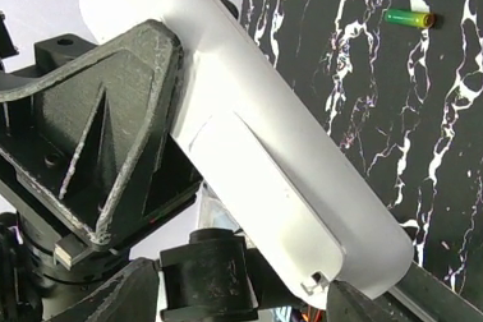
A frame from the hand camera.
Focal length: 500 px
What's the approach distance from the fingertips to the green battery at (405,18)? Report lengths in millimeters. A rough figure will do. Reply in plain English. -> About 277 millimetres.
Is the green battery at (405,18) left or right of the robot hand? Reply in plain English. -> Right, I think.
